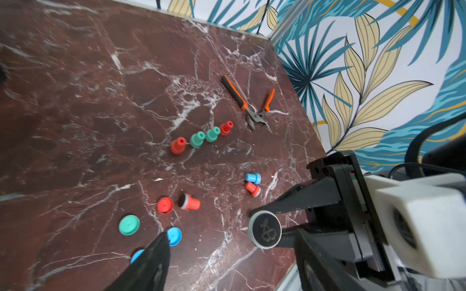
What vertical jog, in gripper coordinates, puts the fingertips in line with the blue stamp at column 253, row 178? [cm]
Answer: down: 16.4
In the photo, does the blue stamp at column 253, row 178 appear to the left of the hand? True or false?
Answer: False
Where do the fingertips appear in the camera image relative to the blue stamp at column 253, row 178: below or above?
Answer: Below
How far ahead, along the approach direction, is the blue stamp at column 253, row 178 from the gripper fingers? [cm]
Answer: 26.3
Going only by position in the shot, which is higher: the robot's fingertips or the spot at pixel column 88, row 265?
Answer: The robot's fingertips
